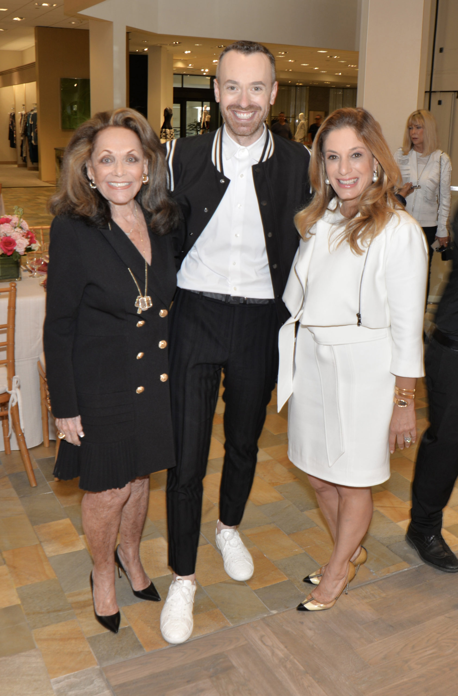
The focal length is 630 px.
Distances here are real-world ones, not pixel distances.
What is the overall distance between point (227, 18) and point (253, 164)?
1168cm

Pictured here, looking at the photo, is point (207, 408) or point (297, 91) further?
point (297, 91)

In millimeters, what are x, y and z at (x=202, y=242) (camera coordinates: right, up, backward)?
(-94, 376, -2266)

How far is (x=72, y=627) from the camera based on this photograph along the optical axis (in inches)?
94.0

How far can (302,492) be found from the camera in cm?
345

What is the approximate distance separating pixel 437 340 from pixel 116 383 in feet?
4.35

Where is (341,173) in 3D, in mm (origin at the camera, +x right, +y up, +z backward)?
(356, 553, -2004)

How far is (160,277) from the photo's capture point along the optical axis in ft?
6.88

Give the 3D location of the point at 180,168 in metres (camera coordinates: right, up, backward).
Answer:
(-0.18, 0.64, -2.28)

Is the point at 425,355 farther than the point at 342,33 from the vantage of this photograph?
No

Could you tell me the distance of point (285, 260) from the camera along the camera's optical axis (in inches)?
90.2

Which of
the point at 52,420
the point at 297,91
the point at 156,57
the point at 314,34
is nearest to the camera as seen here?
the point at 52,420

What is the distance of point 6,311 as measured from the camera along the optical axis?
143 inches

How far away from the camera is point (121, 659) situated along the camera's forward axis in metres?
2.22

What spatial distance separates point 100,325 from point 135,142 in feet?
1.91

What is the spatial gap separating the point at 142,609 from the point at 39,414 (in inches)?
67.9

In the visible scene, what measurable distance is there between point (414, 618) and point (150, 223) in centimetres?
178

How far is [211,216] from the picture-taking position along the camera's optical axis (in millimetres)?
2238

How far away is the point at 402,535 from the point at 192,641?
122 centimetres

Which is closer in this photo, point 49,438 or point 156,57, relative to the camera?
point 49,438

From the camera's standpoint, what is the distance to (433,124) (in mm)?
5777

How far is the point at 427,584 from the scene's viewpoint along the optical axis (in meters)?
2.66

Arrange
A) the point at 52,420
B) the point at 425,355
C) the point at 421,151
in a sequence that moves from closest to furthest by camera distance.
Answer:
1. the point at 425,355
2. the point at 52,420
3. the point at 421,151
